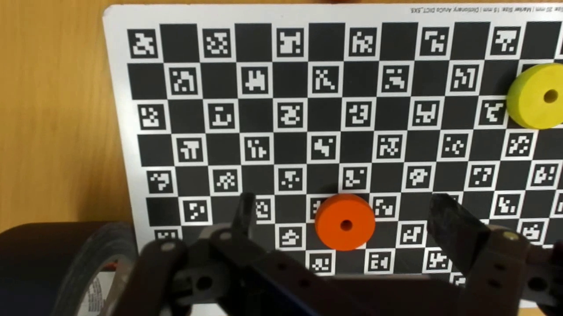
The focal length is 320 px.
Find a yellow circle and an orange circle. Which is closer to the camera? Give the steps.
Yellow circle: pixel (539, 97), depth ≈ 17.7 cm
Orange circle: pixel (345, 222), depth ≈ 20.2 cm
Depths: 17.7 < 20.2
Answer: yellow circle
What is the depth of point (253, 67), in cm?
17.9
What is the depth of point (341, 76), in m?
0.18
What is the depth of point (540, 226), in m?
0.21
